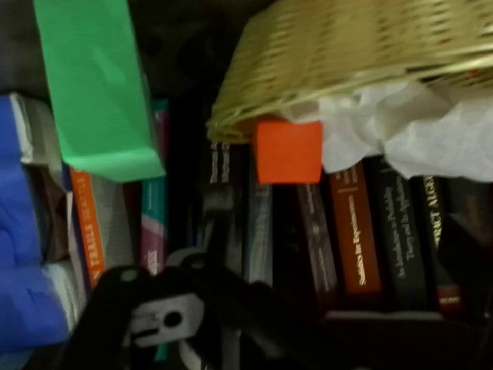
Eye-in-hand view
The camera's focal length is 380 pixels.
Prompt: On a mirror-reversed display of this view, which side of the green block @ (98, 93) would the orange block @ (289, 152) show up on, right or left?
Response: left

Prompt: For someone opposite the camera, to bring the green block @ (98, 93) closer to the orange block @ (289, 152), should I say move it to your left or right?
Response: left

